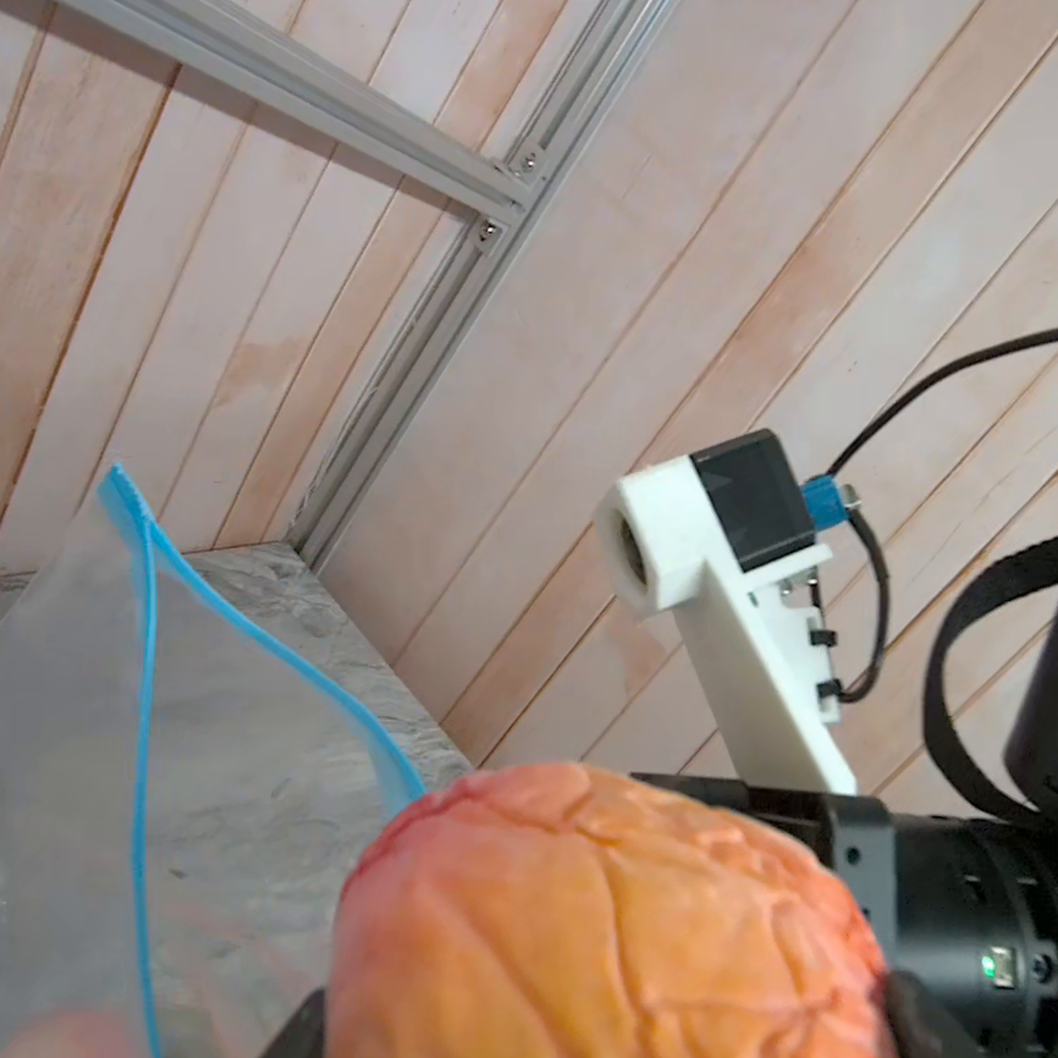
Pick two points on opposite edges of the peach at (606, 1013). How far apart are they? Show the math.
True size ≈ 4.9 cm
Edge pixels: (328, 1013), (883, 1013)
Size in pixels = 883 − 328 = 555 px
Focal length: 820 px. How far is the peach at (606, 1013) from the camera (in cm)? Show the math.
Distance = focal length × true size / size in pixels = 820 × 4.9 / 555 = 7.2 cm
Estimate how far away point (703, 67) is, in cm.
60.7
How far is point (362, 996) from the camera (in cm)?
7.0
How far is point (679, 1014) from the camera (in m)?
0.07
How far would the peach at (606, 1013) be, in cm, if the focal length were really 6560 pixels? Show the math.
Distance = focal length × true size / size in pixels = 6560 × 4.9 / 555 = 57.9 cm
